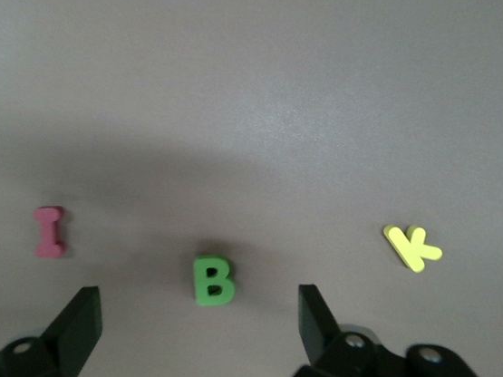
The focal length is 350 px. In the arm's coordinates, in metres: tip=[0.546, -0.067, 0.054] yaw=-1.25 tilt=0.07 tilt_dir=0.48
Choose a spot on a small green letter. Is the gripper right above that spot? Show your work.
Small green letter: pixel (214, 285)
Going straight down, the gripper lands at: (206, 254)
Gap right in the picture ~ 0.005 m
Gap up in the picture ~ -0.020 m
Picture right, in the arm's axes = (cos(yaw), sin(yaw)) = (cos(-1.25), sin(-1.25)) = (0.315, -0.949)
Picture up, in the arm's axes = (-sin(yaw), cos(yaw)) = (0.949, 0.315)
Move = gap right * picture right + gap up * picture up = 0.005 * (0.315, -0.949) + (-0.020) * (0.949, 0.315) = (-0.017, -0.011) m
New position = tip + move = (0.546, -0.067) + (-0.017, -0.011) = (0.529, -0.078) m
Distance to move = sqrt((-0.017)**2 + (-0.011)**2) = 0.02025 m
Lined up (within 0.02 m)? 0.02025 >= 0.02, so no
